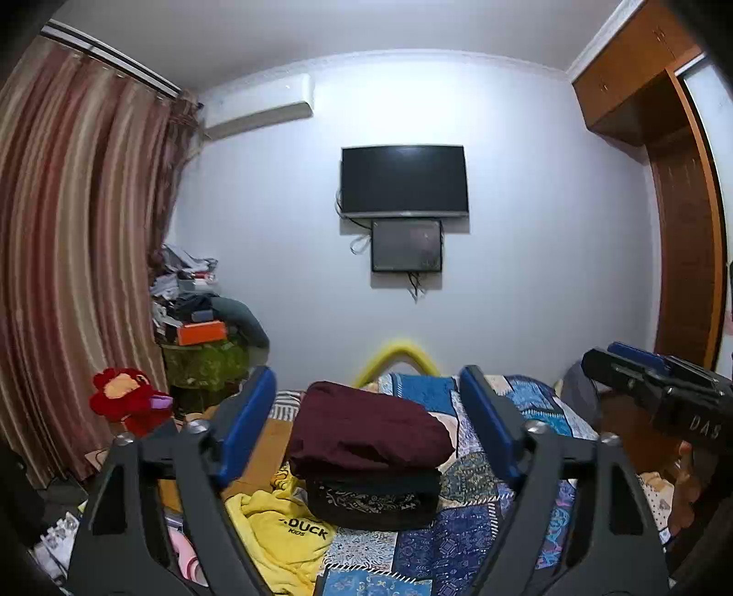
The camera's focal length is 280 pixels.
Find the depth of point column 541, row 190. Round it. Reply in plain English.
I'd estimate 1.4 m.
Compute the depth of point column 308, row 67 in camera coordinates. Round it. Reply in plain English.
1.4 m.
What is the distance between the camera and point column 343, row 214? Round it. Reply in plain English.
Its depth is about 1.5 m.
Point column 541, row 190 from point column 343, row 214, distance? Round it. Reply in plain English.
I'd say 1.2 m.
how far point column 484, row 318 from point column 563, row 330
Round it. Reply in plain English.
Just about 0.6 m.
